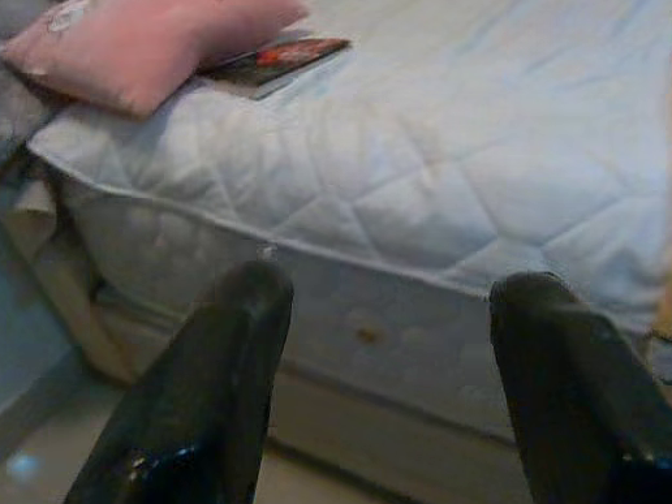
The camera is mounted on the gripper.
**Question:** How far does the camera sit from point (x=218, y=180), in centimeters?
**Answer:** 62.2

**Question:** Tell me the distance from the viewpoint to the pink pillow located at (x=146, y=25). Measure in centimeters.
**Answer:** 68.4

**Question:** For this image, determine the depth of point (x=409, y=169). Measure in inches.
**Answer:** 20.7

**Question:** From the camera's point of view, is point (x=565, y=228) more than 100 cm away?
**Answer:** No

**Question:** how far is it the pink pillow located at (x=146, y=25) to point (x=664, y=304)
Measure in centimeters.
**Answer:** 66.4

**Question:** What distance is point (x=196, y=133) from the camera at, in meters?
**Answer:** 0.658

